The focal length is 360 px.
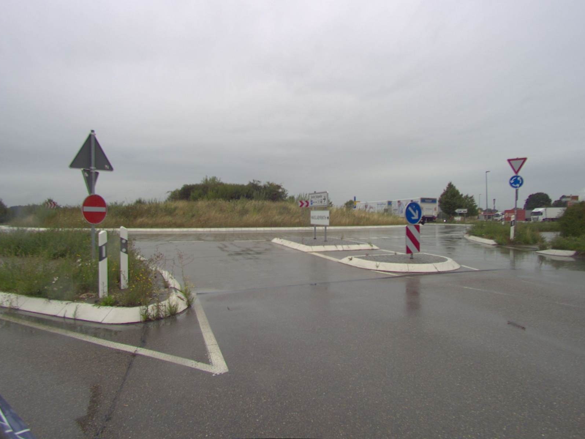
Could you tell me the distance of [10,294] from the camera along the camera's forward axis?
245 inches

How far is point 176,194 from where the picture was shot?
46211 mm

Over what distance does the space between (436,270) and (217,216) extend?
66.3ft

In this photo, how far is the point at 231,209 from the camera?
2970 centimetres

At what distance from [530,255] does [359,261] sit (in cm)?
1103

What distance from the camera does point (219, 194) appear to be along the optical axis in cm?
4107

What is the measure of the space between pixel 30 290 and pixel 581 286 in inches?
397

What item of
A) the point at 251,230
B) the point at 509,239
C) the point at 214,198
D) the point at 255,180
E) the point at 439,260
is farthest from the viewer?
the point at 255,180

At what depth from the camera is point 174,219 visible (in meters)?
26.8

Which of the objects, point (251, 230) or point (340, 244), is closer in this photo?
point (340, 244)

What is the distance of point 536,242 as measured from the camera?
44.4 ft

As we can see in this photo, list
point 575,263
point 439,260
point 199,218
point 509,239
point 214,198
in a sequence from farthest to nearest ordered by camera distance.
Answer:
point 214,198 → point 199,218 → point 509,239 → point 575,263 → point 439,260

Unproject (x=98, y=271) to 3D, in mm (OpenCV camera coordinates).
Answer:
(-3225, 835, 5969)

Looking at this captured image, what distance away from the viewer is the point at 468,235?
2025cm

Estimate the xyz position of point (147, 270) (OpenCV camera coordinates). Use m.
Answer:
(-2.80, 0.95, 6.98)

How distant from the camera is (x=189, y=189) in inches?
1737

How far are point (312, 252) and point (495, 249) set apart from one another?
33.7 feet

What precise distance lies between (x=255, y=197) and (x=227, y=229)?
1798 cm

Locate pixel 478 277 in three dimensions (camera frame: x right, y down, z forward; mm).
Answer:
(4092, 1233, 8172)

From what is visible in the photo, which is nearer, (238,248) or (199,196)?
(238,248)

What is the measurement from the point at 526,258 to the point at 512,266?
664 mm

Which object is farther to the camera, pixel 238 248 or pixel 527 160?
pixel 527 160

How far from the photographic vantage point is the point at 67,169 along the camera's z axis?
6929mm
